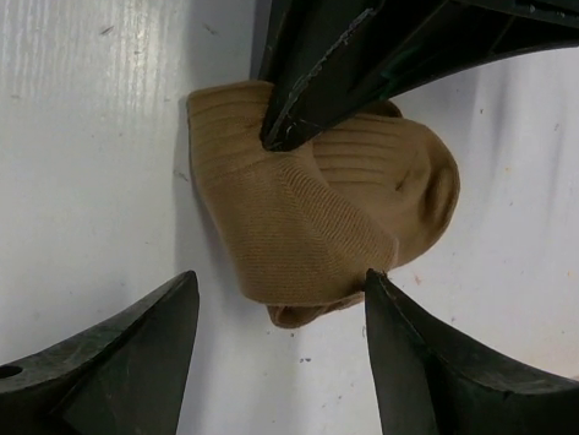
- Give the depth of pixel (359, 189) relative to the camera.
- 22.0 cm.
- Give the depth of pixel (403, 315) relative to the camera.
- 10.6 cm.
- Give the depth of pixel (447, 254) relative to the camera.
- 27.7 cm.
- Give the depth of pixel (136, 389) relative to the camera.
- 9.6 cm.
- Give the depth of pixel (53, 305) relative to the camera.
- 17.7 cm.
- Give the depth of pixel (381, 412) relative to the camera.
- 12.2 cm.
